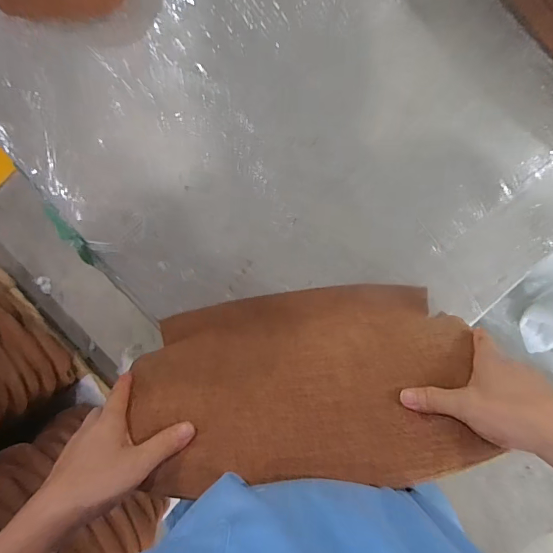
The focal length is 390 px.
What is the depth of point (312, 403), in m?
0.44
